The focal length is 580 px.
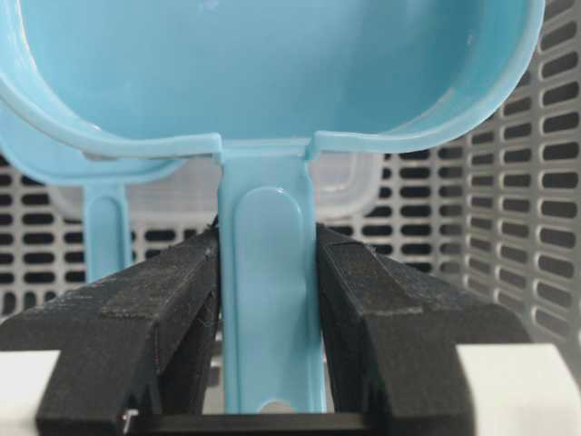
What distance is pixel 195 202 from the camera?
1.163ft

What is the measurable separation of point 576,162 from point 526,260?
0.071m

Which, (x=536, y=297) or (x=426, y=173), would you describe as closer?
(x=536, y=297)

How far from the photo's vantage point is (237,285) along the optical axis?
0.139m

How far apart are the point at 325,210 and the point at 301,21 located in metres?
0.184

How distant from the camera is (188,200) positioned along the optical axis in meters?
0.354

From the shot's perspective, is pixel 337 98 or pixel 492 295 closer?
pixel 337 98

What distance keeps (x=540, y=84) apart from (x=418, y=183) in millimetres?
114

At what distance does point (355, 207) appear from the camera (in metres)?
0.352

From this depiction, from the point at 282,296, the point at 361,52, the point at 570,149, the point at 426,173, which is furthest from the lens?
the point at 426,173

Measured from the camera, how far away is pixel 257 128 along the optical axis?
180mm

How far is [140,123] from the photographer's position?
178 millimetres

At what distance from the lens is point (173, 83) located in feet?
0.584

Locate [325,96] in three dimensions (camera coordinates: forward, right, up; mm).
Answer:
(180, 14, 37)

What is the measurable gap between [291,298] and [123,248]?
22.1cm

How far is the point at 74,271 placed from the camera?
41.8 centimetres

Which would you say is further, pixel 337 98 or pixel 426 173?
pixel 426 173

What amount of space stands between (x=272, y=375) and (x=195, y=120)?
0.271ft

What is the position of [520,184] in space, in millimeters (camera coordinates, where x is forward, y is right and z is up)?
(358, 150, 18)

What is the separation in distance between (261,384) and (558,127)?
26.6 centimetres

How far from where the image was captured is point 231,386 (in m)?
0.138

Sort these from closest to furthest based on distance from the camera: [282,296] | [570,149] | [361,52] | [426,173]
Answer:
1. [282,296]
2. [361,52]
3. [570,149]
4. [426,173]

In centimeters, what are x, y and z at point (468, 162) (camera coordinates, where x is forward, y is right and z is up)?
(41.2, 13.5, 3.7)
